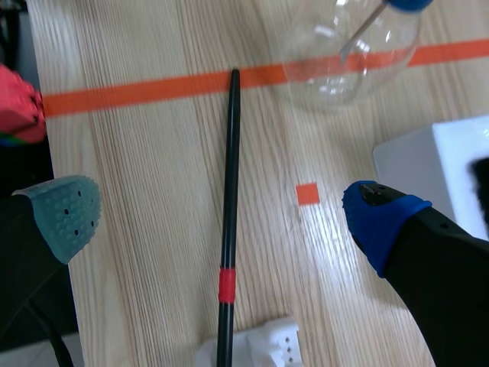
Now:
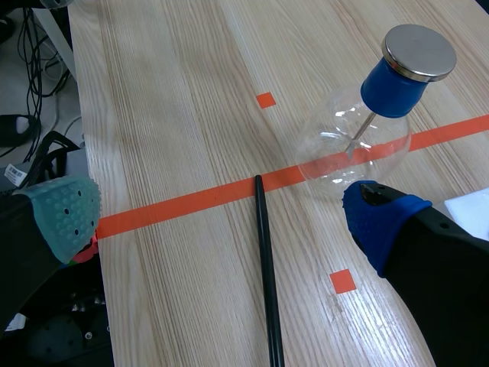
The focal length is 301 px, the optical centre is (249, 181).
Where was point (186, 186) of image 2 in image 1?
[152, 69]
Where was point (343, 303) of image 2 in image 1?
[304, 215]
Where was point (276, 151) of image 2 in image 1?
[261, 43]
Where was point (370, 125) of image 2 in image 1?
[375, 23]
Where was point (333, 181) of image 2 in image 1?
[319, 89]
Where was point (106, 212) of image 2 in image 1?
[55, 88]
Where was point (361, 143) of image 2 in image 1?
[358, 44]
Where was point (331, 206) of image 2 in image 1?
[312, 116]
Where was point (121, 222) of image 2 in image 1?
[73, 102]
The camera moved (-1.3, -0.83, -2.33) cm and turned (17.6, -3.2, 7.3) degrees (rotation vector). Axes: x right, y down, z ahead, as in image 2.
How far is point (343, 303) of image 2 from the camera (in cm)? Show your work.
Same point in image 1: (304, 215)
Lens distortion: small
Without the rotation = (304, 215) rotated by (-17.6, 3.2, -7.3) degrees = (338, 307)
Shift in x = 338 - 343 = -5 px, too small to triangulate
Depth by eye ≈ 26.7 cm
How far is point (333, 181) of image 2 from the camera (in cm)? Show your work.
Same point in image 1: (319, 89)
Lens distortion: small
Without the rotation = (319, 89) rotated by (-17.6, 3.2, -7.3) degrees = (327, 175)
Shift in x = 327 - 333 = -6 px, too small to triangulate
Depth by eye ≈ 28.2 cm
